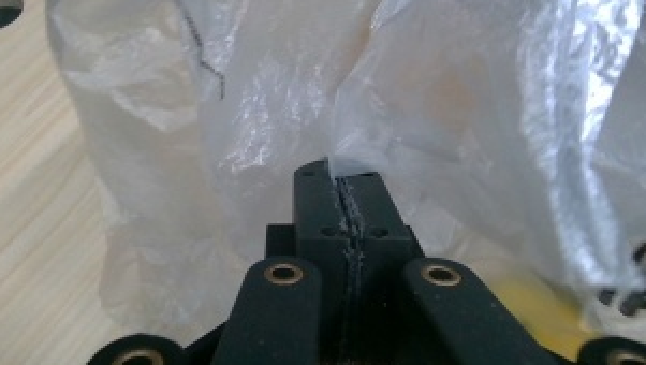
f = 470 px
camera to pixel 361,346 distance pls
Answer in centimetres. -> 8.3 cm.
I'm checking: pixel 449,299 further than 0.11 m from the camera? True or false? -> False.
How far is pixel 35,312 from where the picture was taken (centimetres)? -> 23.2 cm.
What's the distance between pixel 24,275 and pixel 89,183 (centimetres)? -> 6.1 cm.
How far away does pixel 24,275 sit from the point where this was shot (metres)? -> 0.240 m.
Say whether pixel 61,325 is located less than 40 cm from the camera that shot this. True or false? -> True.
